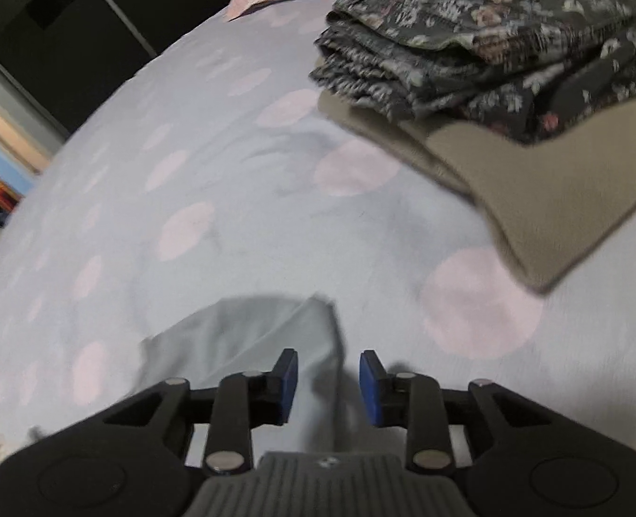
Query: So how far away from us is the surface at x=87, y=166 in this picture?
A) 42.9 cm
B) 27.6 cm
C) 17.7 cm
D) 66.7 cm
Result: D
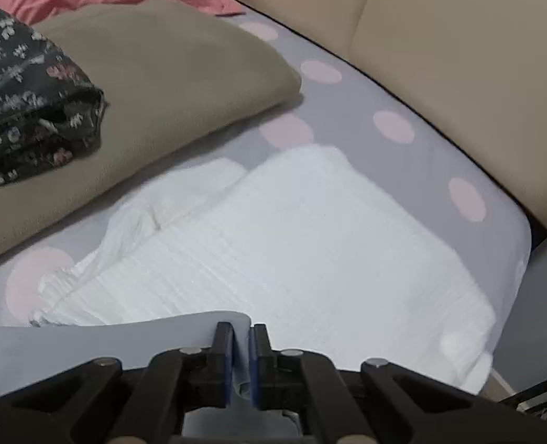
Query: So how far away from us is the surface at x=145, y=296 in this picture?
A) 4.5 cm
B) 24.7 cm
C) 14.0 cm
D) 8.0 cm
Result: B
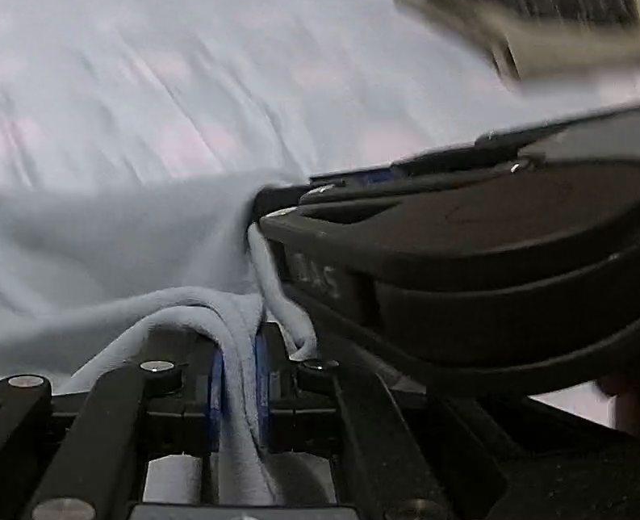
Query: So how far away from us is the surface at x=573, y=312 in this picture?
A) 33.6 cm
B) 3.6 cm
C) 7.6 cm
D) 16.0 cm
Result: C
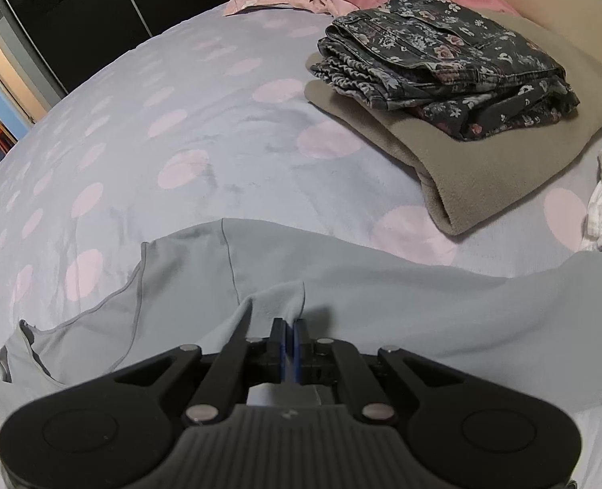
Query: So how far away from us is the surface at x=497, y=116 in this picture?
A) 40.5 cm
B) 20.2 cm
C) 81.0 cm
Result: B
